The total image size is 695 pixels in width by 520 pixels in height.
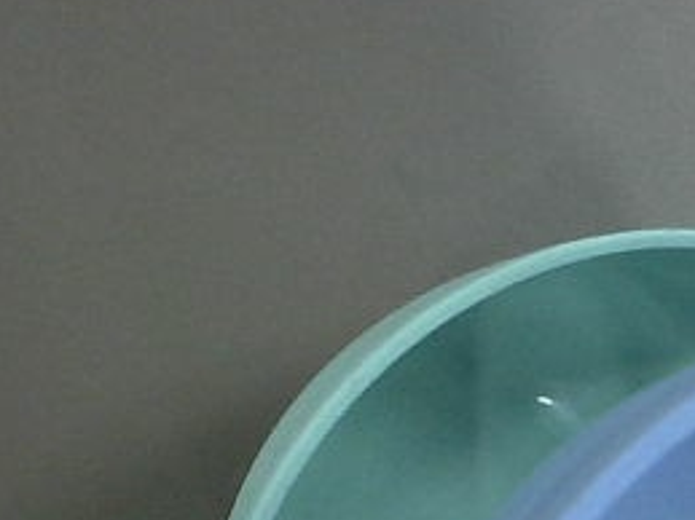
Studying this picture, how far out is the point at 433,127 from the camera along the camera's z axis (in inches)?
10.07

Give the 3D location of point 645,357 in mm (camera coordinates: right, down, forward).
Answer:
(59, 19, 252)

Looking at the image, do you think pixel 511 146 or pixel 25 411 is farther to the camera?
pixel 511 146

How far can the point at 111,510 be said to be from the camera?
244mm

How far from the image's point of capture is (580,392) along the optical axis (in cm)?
25.2

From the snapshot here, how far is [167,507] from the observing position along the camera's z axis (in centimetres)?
24.7

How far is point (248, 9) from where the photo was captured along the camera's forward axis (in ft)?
0.80

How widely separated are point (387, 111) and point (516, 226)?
3.7 cm

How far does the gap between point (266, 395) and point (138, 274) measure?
0.04 m

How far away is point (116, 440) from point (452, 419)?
0.07m

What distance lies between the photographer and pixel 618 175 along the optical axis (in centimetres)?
26.8

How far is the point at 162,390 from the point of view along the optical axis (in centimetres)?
24.5

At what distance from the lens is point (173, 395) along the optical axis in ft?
0.81

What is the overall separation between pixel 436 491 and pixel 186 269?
0.215 feet

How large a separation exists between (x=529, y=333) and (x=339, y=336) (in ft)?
0.12

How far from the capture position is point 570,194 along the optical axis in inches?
10.45

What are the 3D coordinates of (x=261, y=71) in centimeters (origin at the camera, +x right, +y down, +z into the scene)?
(-1.7, -3.8, 24.6)

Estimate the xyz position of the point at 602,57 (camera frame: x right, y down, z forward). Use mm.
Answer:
(54, -43, 265)
